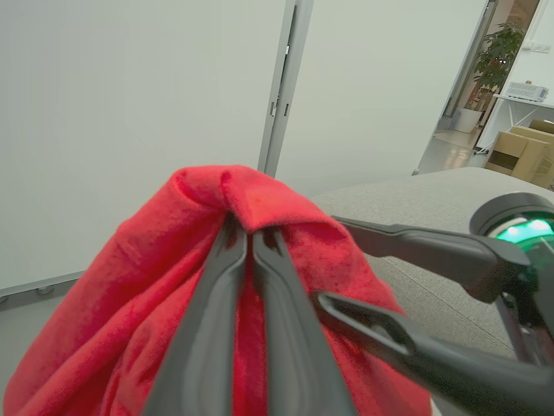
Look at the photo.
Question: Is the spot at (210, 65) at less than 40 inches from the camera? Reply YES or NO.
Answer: YES

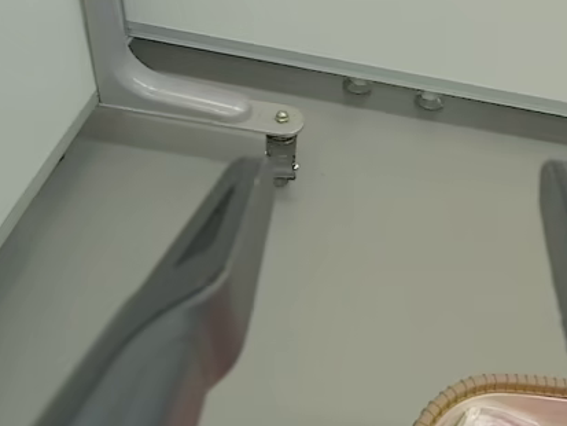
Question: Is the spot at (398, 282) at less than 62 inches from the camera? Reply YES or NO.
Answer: YES

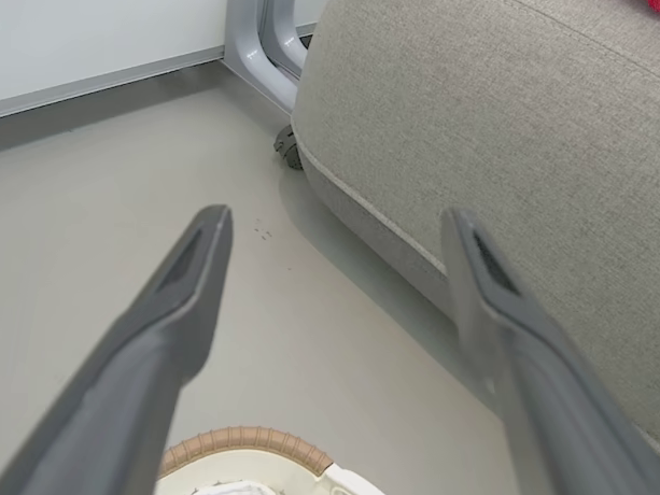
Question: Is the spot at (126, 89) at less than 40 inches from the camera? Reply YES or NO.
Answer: YES

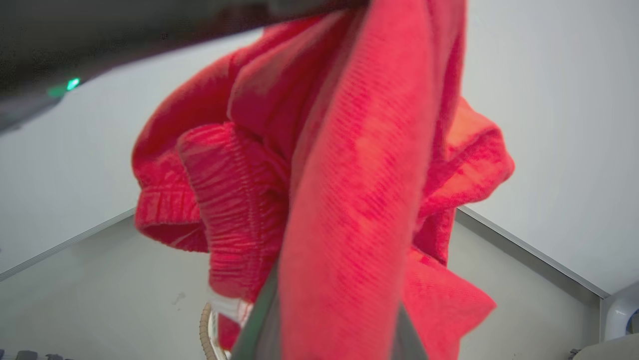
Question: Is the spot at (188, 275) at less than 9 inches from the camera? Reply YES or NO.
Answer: NO

